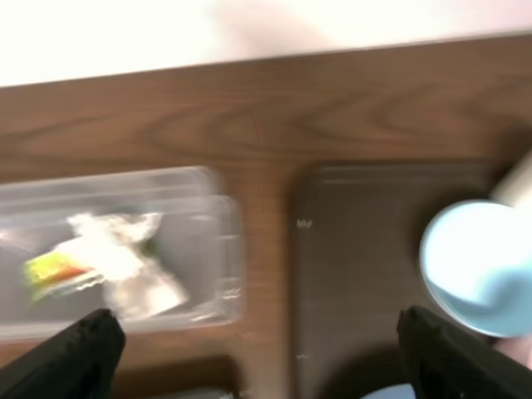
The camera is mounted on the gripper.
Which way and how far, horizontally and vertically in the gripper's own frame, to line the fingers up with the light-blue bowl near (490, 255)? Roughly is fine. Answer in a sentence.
It's 231 mm to the right and 131 mm down in the gripper's frame.
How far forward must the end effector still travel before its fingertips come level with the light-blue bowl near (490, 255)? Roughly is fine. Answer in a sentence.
Along the gripper's pointing direction, the light-blue bowl near (490, 255) lies ahead of the fingertips by 221 mm.
